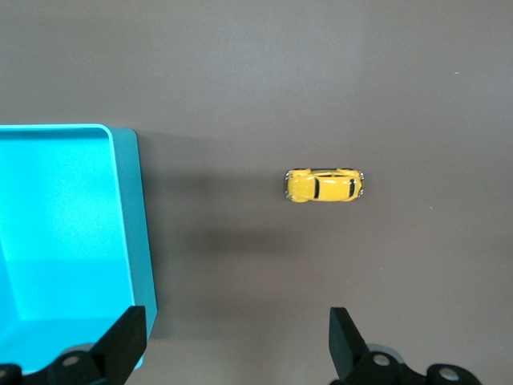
remaining stroke from the fingertips to the bin near [132, 217] (centimeters) = 24
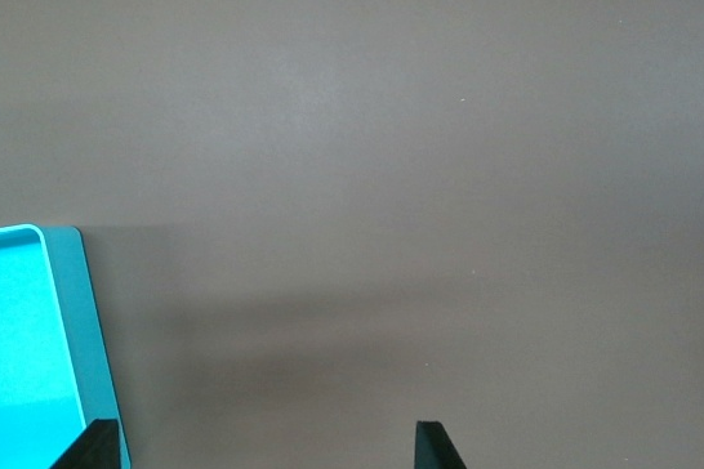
remaining stroke from the fingertips to the bin near [79, 340] (centimeters) = 34
